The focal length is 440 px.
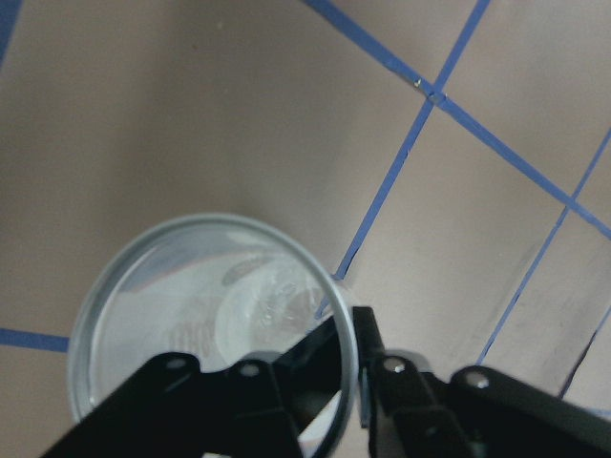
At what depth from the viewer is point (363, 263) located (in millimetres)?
352

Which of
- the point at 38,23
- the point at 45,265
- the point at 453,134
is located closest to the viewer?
the point at 38,23

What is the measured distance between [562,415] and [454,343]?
0.365m

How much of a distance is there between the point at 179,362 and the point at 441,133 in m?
0.296

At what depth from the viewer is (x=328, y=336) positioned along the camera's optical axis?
0.136 m

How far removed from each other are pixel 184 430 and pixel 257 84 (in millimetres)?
213

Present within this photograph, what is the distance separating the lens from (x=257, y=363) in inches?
4.49

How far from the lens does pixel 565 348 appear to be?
1.829ft

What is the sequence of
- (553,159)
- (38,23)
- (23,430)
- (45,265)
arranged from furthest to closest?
(553,159)
(23,430)
(45,265)
(38,23)

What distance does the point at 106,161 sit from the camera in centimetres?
23.9

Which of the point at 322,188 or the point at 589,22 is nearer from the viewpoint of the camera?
the point at 322,188

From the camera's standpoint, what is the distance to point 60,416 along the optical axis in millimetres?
272

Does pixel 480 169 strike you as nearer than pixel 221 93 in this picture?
No

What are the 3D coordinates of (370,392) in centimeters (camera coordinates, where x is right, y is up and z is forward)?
(1.6, -4.1, 11.2)

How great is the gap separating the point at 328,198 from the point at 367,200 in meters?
0.034

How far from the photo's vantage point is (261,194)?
290 mm

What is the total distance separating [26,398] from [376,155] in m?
0.274

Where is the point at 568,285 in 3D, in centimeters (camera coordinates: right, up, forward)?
(30.4, -6.4, 51.6)

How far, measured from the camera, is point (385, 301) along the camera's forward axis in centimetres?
37.7

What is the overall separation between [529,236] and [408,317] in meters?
0.161

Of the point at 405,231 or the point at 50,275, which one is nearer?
the point at 50,275

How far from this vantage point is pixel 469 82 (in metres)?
0.346

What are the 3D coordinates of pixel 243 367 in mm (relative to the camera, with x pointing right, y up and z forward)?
(-16, -35, 113)
